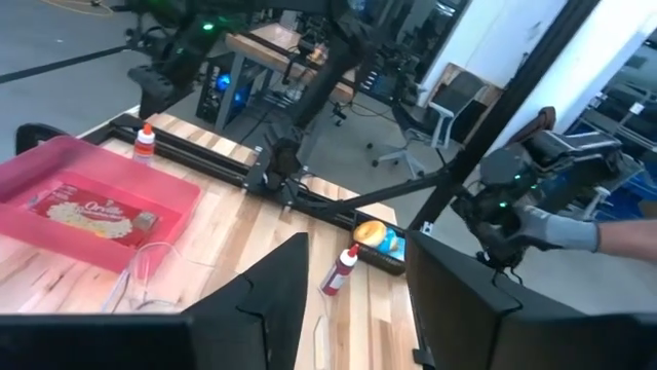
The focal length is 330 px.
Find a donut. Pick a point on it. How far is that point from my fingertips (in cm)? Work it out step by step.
Where the fingertips would meet: pixel (361, 246), depth ≈ 11.0 cm
Donut: pixel (371, 230), depth ≈ 73.1 cm
Ahead = object depth − fingertip depth = 73.1 − 11.0 = 62.1 cm
Right of the fingertips ≈ 7.9 cm
Down from the fingertips ≈ 7.3 cm
Distance = √(ahead² + right² + down²) = √(62.1² + 7.9² + 7.3²) = 63.0 cm
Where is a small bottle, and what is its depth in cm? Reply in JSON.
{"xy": [345, 262], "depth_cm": 58.8}
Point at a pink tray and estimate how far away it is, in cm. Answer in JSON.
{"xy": [67, 160], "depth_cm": 59.0}
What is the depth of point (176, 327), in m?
0.03
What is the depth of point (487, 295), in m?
0.06
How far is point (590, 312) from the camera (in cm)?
278.9
